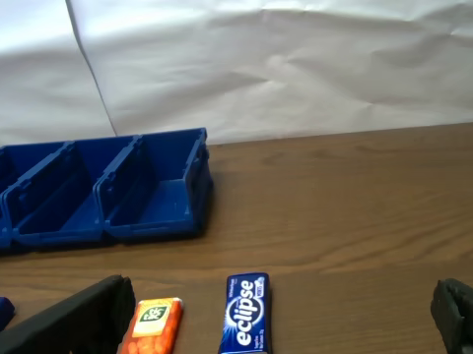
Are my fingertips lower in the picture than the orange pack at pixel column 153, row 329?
no
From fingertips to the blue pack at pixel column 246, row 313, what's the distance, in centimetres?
18.1 centimetres
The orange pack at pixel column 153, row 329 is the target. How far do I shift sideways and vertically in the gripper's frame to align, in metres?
left by 0.110 metres; down by 0.157 metres
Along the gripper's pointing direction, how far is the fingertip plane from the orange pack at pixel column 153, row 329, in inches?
3.8 inches
